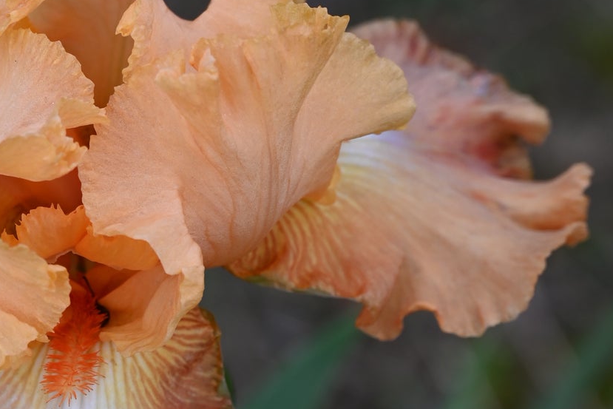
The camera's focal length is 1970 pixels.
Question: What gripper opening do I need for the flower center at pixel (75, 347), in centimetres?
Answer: Approximately 0.8 centimetres.

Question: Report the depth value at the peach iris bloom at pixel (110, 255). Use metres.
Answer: I'd estimate 0.317 metres.

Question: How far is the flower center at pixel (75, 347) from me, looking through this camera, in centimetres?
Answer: Depth: 32.0 centimetres.

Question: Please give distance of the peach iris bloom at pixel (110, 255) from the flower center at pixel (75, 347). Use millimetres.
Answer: ~16 millimetres

